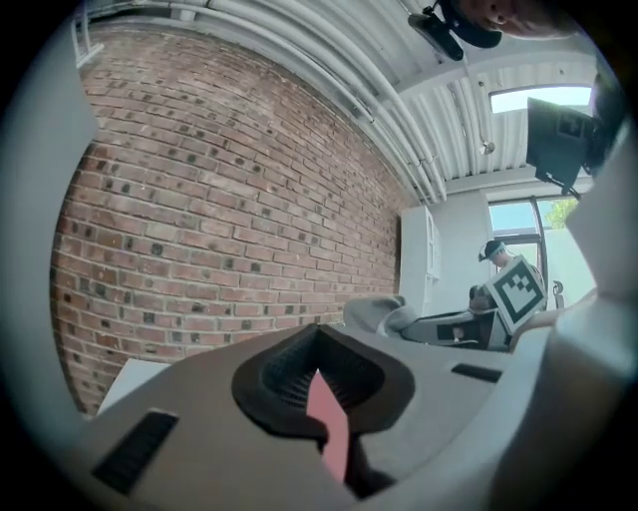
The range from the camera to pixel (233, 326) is 50.1 centimetres.
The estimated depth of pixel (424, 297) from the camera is 112.6 centimetres.
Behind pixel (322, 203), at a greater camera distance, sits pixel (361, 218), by 24.4 centimetres.
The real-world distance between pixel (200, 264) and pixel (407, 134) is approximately 195.8 centimetres.
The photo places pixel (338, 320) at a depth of 86.3 centimetres.
